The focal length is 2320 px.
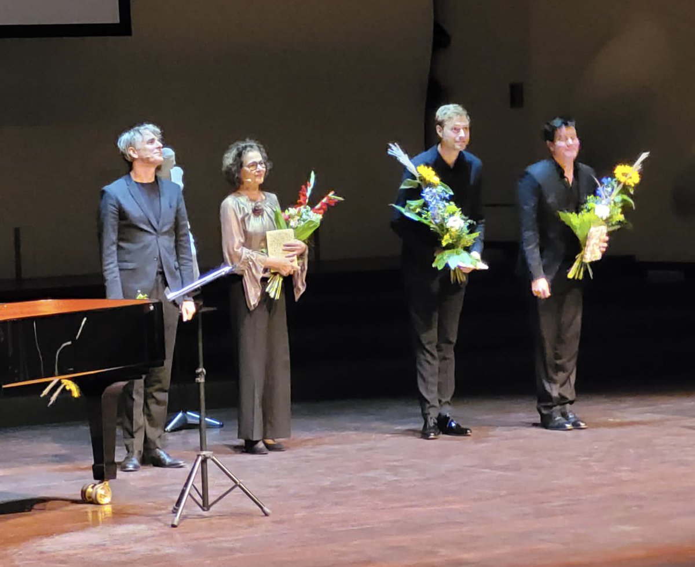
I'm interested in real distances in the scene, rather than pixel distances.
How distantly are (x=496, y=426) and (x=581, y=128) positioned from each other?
7539mm

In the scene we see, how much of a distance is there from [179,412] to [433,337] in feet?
6.46

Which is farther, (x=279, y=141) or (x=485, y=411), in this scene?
(x=279, y=141)

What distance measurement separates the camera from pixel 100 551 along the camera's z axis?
8.18 metres

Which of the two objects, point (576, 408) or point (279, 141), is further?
point (279, 141)

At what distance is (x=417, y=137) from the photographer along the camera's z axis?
21.2m

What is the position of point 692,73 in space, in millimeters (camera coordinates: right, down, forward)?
(2650, -1615, 17837)

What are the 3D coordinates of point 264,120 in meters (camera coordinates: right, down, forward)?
(-0.72, -1.42, 20.27)

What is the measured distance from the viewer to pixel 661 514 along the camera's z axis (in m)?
8.74

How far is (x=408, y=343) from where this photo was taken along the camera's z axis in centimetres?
1570

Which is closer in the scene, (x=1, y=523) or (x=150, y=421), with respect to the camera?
(x=1, y=523)

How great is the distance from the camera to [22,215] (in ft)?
62.4

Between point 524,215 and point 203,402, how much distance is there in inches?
136

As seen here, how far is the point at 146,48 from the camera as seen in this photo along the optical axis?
1946cm

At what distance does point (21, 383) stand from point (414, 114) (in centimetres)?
1310

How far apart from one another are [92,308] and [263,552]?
4.35ft

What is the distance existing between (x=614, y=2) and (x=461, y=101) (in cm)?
261

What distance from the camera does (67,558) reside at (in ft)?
26.4

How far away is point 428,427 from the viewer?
1161 cm

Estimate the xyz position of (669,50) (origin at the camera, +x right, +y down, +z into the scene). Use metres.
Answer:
(2.52, -1.82, 18.12)

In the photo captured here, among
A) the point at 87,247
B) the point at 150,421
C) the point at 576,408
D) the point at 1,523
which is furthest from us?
the point at 87,247

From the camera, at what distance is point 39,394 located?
13.3 meters

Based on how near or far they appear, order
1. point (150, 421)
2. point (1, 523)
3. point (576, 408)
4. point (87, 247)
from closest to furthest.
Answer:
point (1, 523), point (150, 421), point (576, 408), point (87, 247)
